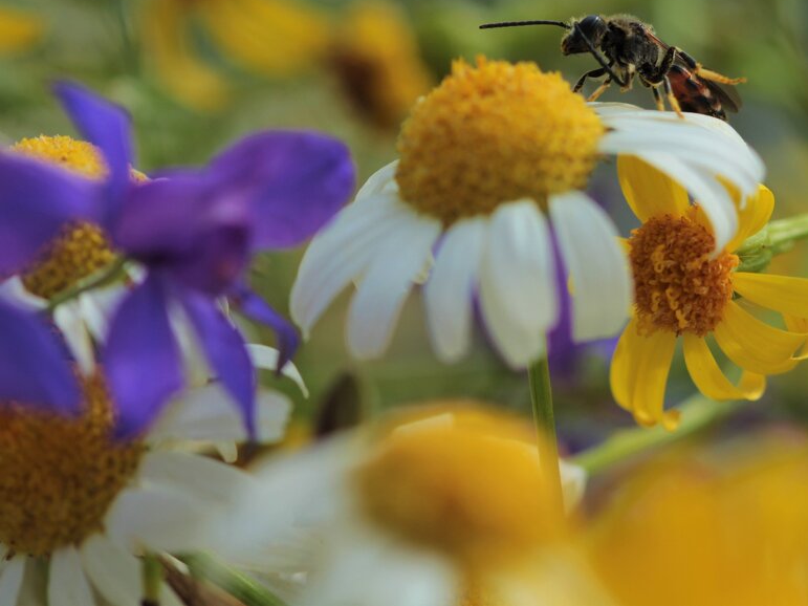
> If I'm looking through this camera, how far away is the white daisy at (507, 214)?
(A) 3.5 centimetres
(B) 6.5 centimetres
B
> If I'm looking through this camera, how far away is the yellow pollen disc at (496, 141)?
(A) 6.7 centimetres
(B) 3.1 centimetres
A
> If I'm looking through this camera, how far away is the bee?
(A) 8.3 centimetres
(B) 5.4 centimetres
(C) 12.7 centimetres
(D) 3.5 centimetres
A
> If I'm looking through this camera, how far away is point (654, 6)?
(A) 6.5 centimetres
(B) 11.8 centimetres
B
